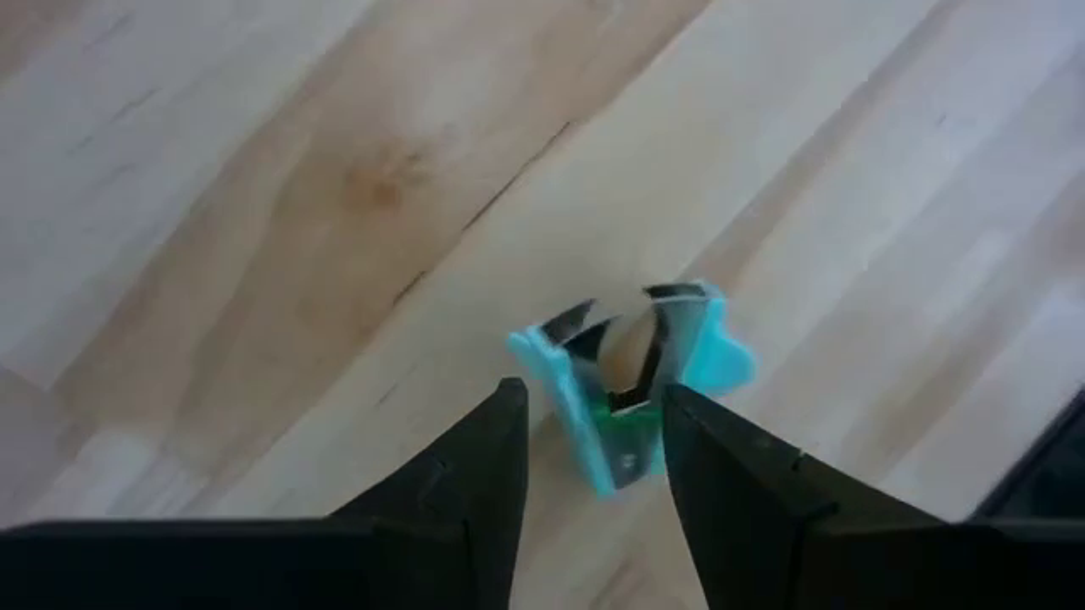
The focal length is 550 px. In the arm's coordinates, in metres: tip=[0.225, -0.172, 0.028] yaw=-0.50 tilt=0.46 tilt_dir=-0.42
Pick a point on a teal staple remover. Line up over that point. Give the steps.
Teal staple remover: pixel (612, 421)
Spot straight below the gripper: (565, 379)
Offset right in the picture ≈ 0.011 m
Offset up in the picture ≈ -0.011 m
Picture right, in the arm's axes = (cos(yaw), sin(yaw)) = (cos(-0.50), sin(-0.50)) = (0.878, -0.479)
Picture up, in the arm's axes = (-sin(yaw), cos(yaw)) = (0.479, 0.878)
Move = offset right × picture right + offset up × picture up = 0.011 × (0.878, -0.479) + (-0.011) × (0.479, 0.878) = (0.004, -0.015) m
Target = tip + move = (0.225, -0.172) + (0.004, -0.015) = (0.229, -0.187) m
Distance to move = √(0.004² + (-0.015)²) = 0.016 m
Already lined up (within 0.02 m)? 0.016 < 0.02, so yes
